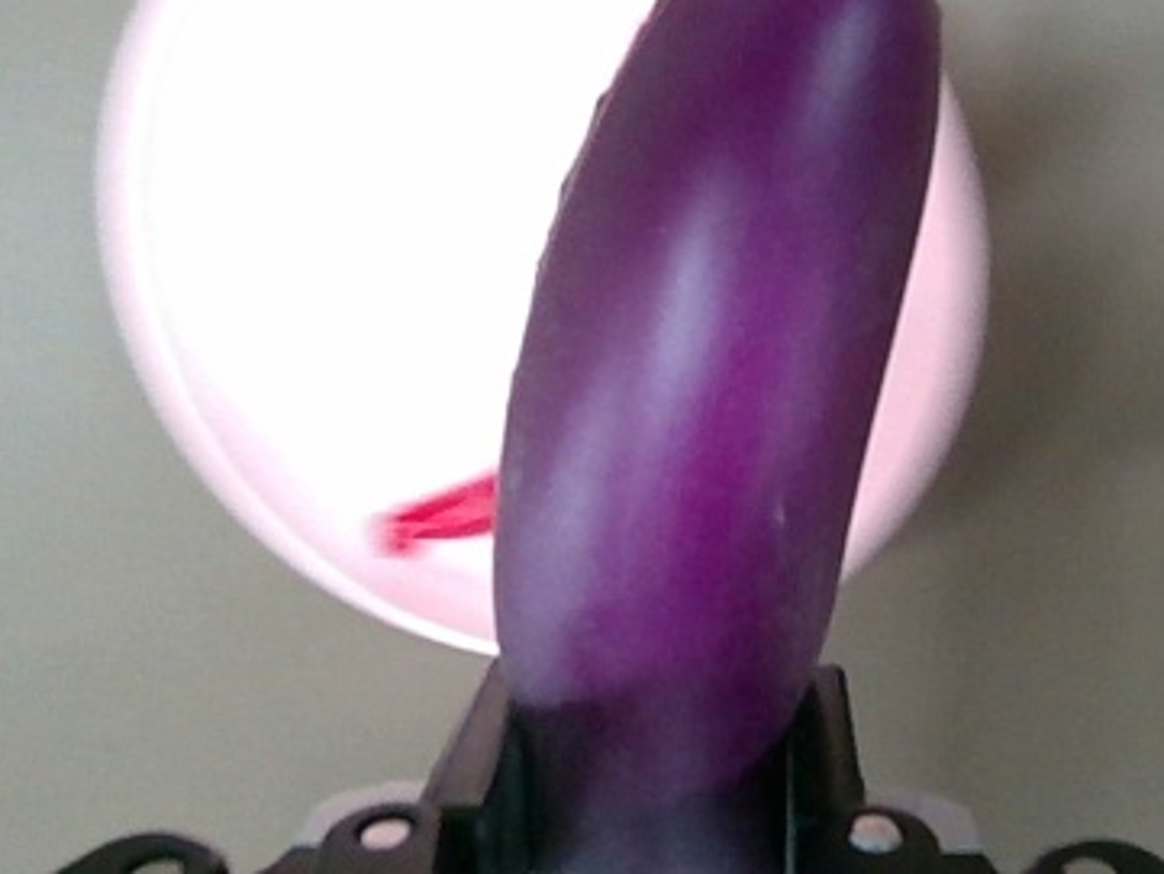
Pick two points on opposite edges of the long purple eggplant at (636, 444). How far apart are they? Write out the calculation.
Physical span ≈ 3.7 cm
Opposite edges: (506, 420), (854, 486)
Span in the image = sqrt((854 - 506)^2 + (486 - 420)^2) = 354 px
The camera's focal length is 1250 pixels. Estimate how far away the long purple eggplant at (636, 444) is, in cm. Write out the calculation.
Distance from the camera = focal length * physical span / span in the image = 1250 * 3.7 / 354 = 13.1 cm
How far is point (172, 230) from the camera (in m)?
0.298
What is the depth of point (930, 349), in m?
0.276
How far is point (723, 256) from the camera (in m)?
0.119
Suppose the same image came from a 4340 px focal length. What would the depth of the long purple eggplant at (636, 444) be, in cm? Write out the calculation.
Distance from the camera = focal length * physical span / span in the image = 4340 * 3.7 / 354 = 45.4 cm
